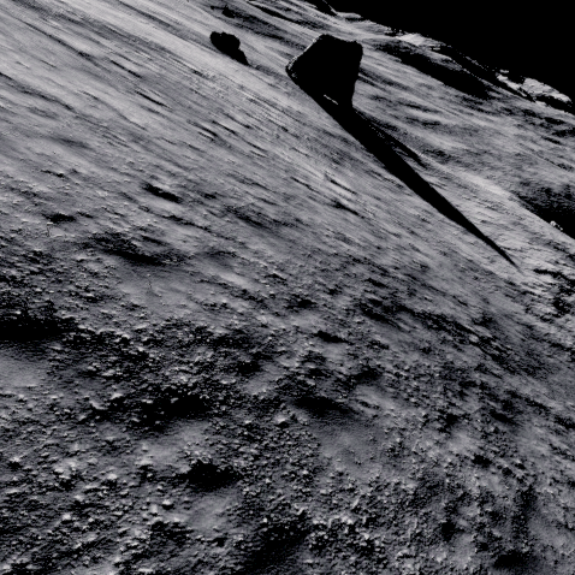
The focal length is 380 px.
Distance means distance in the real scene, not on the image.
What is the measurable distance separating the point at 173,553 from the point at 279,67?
55.7 metres

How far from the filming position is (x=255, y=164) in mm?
14692

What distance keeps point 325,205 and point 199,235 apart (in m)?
7.28

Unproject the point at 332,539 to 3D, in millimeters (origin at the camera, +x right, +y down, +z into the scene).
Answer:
(602, 3332, 4777)

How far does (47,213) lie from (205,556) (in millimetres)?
6030

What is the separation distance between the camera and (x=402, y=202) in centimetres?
2384

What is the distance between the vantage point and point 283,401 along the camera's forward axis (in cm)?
620

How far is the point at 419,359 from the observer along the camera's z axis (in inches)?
372

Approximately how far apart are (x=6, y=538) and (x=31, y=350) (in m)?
2.18

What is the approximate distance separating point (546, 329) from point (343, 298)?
14436mm

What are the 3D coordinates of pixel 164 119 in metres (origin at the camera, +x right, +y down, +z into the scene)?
(-3.99, -5.46, 13.59)

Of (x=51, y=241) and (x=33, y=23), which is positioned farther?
(x=33, y=23)

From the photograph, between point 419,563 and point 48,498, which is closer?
point 48,498

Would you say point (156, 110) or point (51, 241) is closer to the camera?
point (51, 241)

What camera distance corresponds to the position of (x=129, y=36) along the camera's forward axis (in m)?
22.1

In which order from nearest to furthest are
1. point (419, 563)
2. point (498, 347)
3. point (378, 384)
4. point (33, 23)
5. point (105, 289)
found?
point (419, 563) → point (105, 289) → point (378, 384) → point (498, 347) → point (33, 23)

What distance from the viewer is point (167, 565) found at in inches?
150

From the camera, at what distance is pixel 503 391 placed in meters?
10.6

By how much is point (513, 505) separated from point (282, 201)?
10.4 metres

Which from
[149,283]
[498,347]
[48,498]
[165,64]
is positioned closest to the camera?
[48,498]

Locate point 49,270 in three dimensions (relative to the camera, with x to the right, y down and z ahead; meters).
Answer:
(-3.52, -0.23, 6.11)

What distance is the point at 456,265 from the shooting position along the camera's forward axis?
18556mm

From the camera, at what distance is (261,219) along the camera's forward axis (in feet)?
36.5
